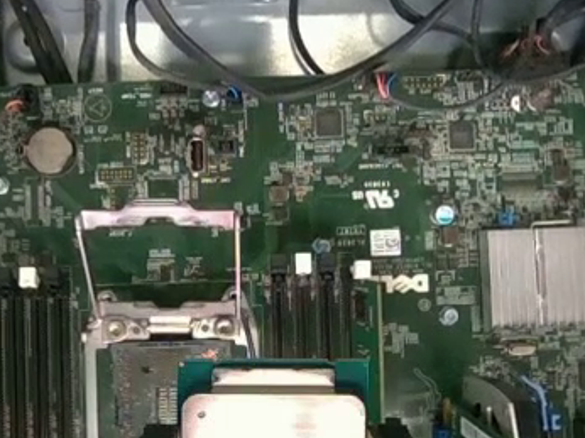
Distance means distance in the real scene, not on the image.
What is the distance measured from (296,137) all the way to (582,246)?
129mm

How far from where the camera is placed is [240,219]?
0.293m

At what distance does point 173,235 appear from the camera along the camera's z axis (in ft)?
0.952

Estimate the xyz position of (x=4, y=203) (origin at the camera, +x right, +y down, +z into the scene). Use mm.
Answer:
(-127, -7, 286)

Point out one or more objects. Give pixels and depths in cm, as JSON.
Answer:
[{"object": "finned heatsink", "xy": [538, 274], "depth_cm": 29.3}, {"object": "cpu cover", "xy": [158, 220], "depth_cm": 28.9}]

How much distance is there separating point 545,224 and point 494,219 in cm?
2.1

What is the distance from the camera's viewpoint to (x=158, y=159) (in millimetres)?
291

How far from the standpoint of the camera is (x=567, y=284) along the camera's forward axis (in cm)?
29.2

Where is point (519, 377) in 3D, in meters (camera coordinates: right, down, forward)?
(0.097, 0.068, 0.299)

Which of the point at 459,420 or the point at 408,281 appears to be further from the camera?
the point at 408,281

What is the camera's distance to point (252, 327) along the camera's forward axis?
0.955 ft

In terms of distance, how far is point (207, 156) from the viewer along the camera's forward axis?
288 millimetres

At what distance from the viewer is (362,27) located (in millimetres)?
312

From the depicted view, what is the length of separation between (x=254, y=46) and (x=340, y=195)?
80 millimetres

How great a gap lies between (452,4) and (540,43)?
47mm

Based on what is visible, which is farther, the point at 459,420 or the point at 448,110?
the point at 448,110

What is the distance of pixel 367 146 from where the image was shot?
0.977 ft
